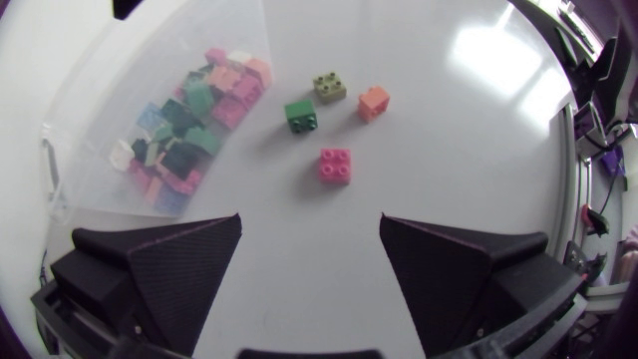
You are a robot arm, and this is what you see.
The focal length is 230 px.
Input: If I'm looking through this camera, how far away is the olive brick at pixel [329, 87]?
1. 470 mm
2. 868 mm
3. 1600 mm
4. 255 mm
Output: 4.
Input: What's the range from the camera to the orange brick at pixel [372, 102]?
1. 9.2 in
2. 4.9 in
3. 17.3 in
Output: 1.
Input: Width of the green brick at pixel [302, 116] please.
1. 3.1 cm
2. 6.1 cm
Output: 1.
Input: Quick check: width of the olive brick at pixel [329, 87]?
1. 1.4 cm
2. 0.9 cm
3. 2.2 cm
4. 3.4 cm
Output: 4.
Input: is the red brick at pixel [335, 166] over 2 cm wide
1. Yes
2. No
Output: 1.
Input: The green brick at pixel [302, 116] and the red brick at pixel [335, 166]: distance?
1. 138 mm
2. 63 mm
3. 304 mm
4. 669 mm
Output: 2.
